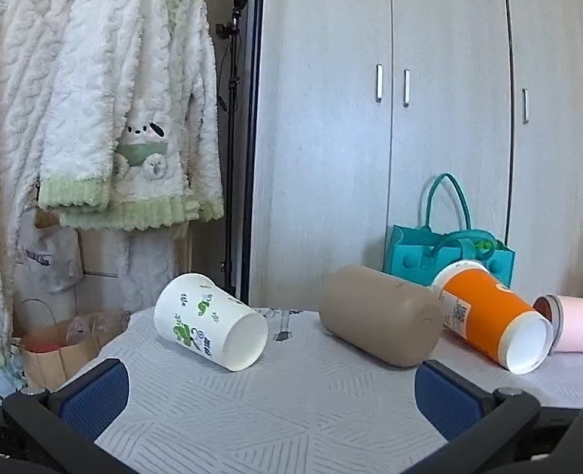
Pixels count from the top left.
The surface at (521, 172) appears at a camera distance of 111.0cm.
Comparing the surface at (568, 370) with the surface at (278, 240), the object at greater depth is the surface at (278, 240).
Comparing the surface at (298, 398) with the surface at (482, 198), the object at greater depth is the surface at (482, 198).
